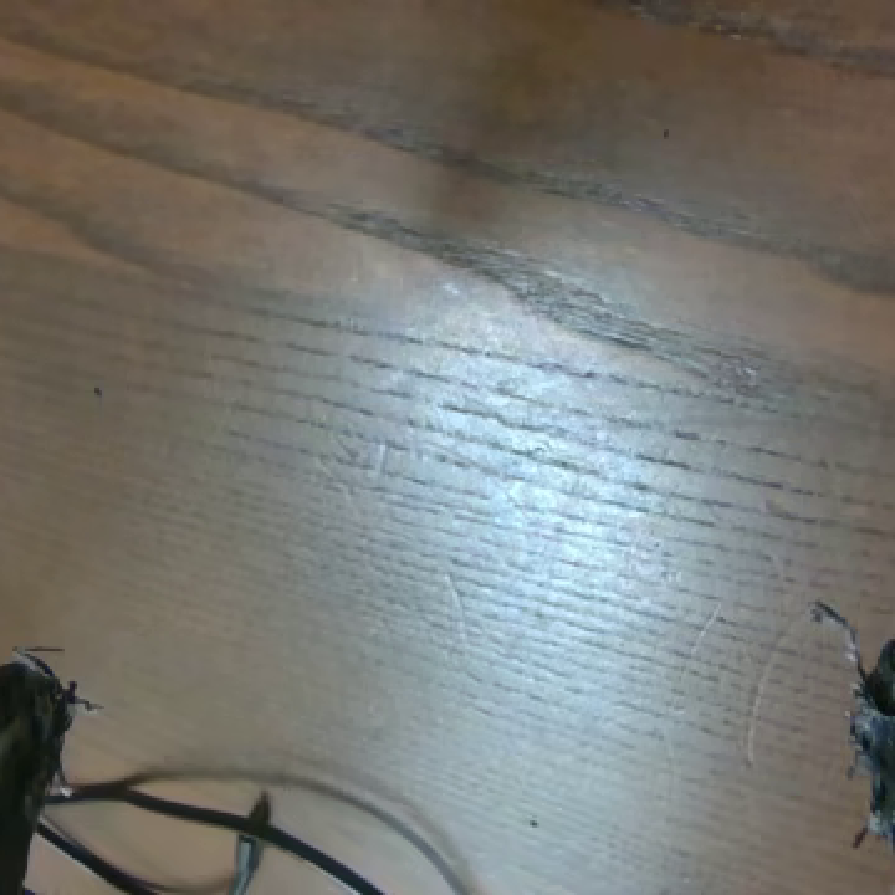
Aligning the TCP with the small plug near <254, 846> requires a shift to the left.
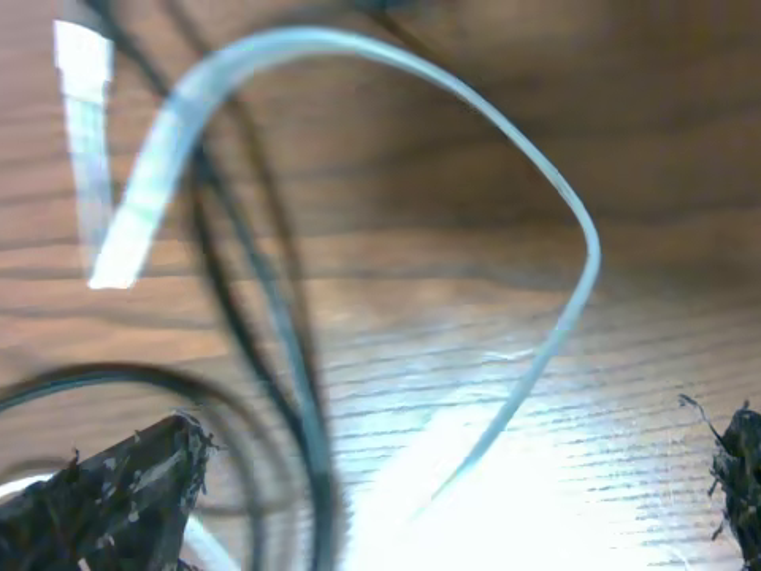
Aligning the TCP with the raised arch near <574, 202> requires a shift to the right.
